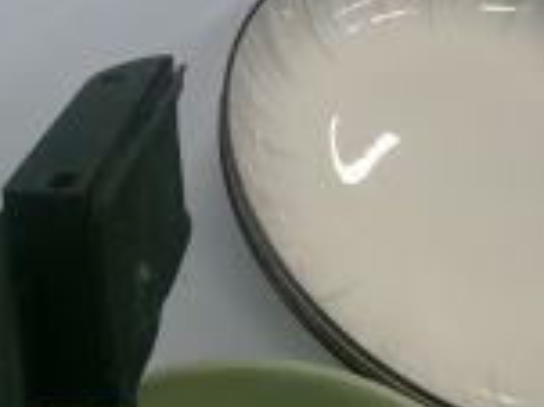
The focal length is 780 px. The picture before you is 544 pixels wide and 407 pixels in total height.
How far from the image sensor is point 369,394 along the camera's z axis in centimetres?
14.0

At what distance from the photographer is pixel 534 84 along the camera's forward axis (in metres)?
0.285

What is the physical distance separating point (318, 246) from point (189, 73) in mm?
84

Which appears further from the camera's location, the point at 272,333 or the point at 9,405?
the point at 272,333

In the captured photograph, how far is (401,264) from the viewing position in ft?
0.770

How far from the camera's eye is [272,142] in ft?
0.782

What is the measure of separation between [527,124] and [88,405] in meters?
0.226

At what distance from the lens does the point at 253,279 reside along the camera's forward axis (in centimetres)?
23.6

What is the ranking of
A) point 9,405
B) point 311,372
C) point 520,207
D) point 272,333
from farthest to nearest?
point 520,207 → point 272,333 → point 311,372 → point 9,405

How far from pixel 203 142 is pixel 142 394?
0.136 m

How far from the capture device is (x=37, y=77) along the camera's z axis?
259 mm

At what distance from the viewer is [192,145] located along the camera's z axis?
256 millimetres

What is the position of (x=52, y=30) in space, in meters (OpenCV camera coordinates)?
(-0.075, -0.060, 0.271)

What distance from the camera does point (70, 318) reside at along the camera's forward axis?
3.18 inches

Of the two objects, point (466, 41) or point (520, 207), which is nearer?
point (520, 207)

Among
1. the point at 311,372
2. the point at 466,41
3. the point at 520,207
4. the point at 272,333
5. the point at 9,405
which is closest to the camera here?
the point at 9,405

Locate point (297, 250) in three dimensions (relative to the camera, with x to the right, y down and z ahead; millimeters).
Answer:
(8, 13, 224)

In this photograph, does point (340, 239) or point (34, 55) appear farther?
point (34, 55)

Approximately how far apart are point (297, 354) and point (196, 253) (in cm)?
4.2

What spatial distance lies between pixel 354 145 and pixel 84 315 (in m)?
0.181

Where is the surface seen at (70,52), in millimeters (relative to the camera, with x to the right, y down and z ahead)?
(-68, -52, 267)

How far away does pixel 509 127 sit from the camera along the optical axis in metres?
0.273
